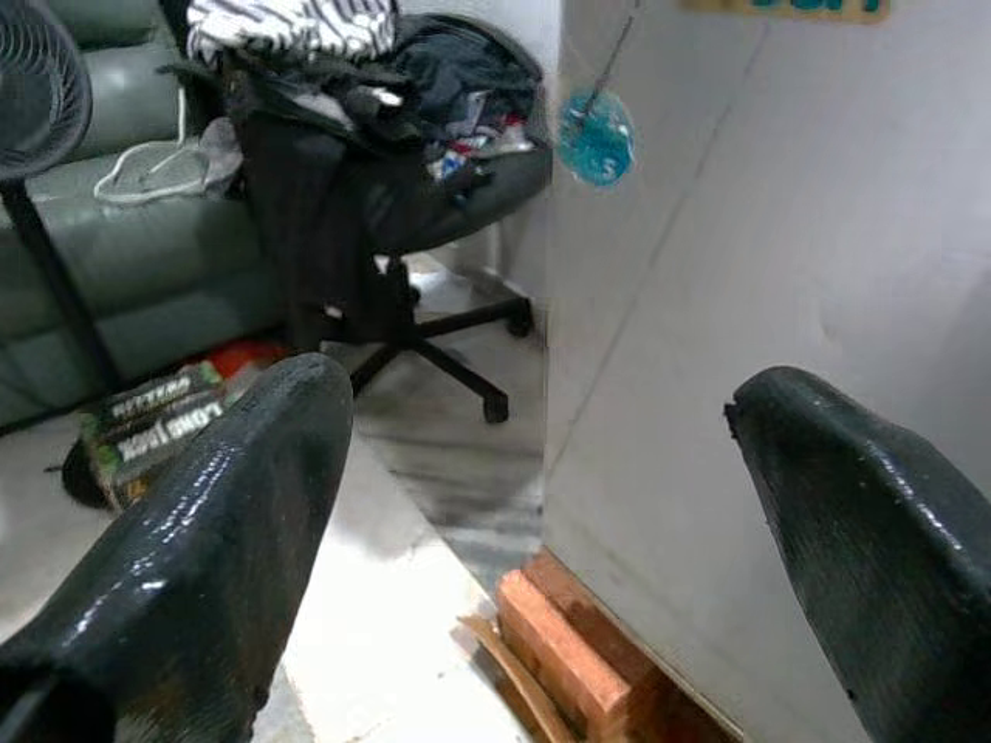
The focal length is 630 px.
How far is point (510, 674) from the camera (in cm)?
76.1
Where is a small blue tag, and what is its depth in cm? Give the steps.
Location: (596, 136)
Edges: (596, 98), (596, 184)
Size in the image = 184 − 98 = 86 px
Physical size ≈ 5.3 cm
Distance = focal length × physical size / size in the image = 630 × 5.3 / 86 = 38.8 cm
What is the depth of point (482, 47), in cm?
112.1
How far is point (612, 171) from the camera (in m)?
0.399
